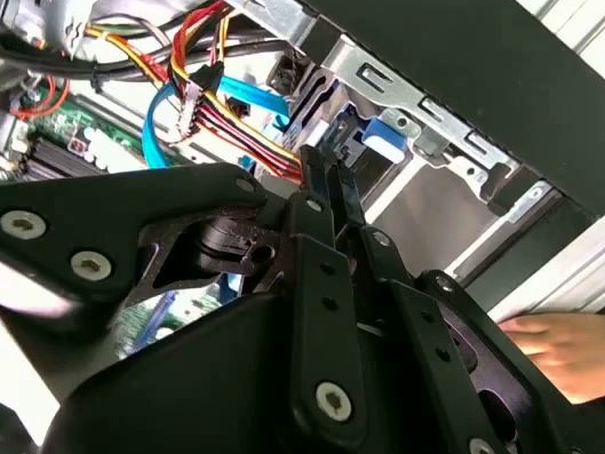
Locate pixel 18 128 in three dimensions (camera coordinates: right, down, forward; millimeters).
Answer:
(-197, -68, 305)

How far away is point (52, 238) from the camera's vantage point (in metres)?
0.069

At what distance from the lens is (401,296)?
0.098 metres

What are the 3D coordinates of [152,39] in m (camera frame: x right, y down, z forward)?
(-0.096, -0.120, 0.282)

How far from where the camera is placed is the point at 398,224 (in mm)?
296

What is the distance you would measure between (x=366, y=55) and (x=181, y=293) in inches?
11.87

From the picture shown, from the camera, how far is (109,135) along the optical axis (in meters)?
0.312

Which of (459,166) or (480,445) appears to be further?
(459,166)

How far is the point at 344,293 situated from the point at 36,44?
247 millimetres

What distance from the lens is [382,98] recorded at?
5.99 inches

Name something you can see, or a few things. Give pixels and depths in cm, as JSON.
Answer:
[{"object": "blue bracket", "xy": [383, 135], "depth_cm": 16.7}]

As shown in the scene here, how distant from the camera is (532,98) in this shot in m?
0.149

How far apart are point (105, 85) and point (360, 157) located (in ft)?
0.696

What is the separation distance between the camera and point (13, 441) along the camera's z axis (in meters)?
0.331

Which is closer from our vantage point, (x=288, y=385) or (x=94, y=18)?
(x=288, y=385)

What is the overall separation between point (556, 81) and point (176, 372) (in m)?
0.145

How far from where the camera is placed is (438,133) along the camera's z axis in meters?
0.163

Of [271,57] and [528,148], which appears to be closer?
[528,148]
